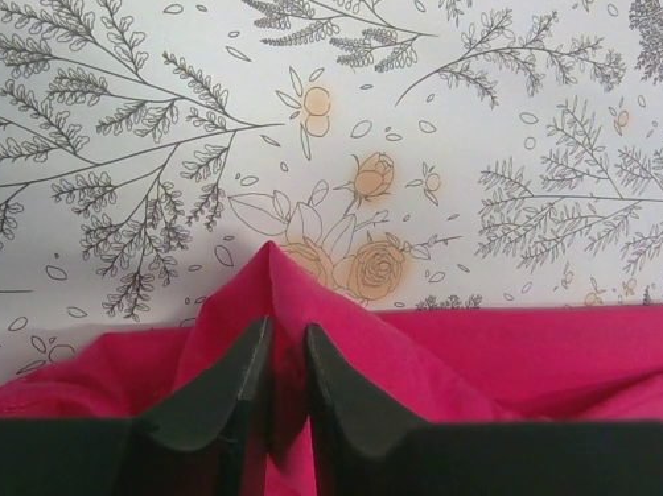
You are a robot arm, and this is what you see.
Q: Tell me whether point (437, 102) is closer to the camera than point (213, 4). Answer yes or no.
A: No.
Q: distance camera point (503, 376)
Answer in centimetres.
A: 27.1
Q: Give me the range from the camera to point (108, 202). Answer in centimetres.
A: 16.3
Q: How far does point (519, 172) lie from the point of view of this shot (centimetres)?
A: 24.5
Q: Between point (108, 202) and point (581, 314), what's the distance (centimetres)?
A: 25.1
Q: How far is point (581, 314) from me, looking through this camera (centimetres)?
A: 29.3
